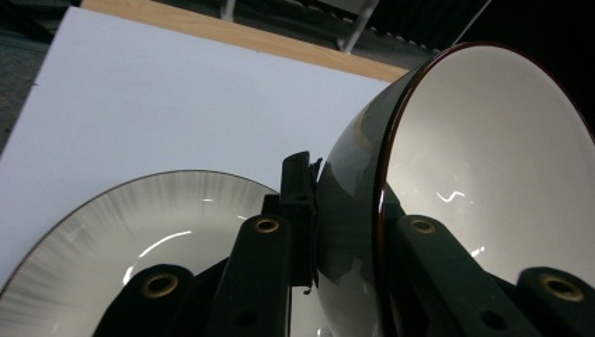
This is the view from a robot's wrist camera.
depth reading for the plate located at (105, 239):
0.178m
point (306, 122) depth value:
0.342m
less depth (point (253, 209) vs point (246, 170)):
point (253, 209)
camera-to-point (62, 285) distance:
0.156m
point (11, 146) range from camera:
0.204m
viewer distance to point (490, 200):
0.174m
